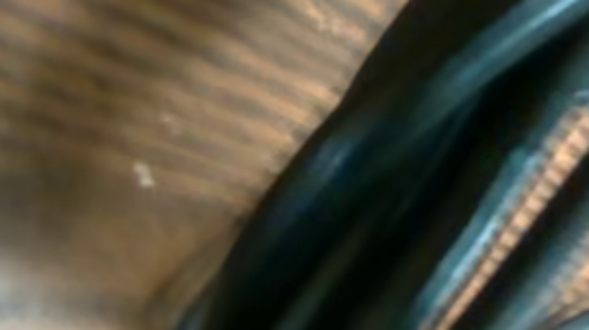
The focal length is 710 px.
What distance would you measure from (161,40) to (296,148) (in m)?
0.023

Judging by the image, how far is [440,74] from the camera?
3.00 inches

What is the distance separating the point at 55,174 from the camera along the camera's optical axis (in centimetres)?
7.4

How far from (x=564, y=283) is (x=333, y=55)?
8.1 cm

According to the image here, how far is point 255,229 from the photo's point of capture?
3.34 inches

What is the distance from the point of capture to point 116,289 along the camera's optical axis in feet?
0.295

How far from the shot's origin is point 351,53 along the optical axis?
0.264 ft

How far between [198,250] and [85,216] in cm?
1.7

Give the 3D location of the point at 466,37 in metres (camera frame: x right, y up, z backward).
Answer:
(0.017, 0.013, -0.076)

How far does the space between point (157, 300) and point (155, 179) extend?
2.2 cm

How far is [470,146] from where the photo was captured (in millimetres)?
81

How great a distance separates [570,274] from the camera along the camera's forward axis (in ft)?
0.445

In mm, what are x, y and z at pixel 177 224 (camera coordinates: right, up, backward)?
(-15, -7, -87)

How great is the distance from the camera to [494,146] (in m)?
0.081

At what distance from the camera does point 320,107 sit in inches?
3.30

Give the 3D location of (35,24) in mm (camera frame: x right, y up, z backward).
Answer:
(-24, 13, -63)

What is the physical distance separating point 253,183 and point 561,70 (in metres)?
0.037
